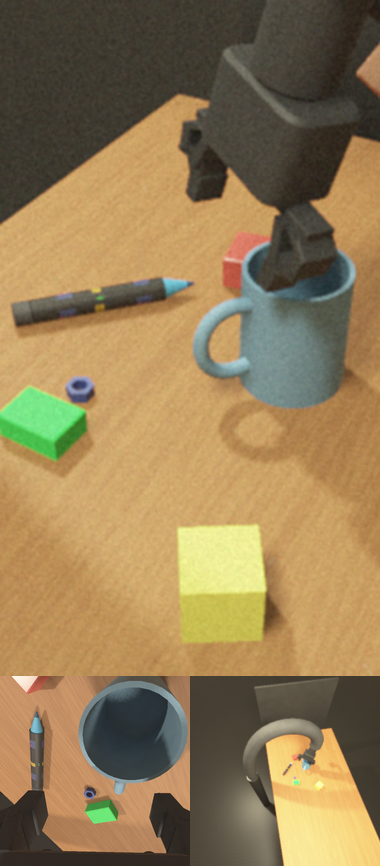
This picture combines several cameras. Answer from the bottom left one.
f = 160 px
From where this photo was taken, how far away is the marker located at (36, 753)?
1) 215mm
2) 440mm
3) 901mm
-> 1
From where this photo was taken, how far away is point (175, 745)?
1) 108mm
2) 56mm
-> 1
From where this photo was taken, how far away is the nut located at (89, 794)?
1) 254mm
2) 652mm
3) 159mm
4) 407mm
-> 1
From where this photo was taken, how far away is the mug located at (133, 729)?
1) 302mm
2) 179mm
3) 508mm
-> 2
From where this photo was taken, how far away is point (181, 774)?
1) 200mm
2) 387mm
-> 1
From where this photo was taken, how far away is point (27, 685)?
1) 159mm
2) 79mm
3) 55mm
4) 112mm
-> 1
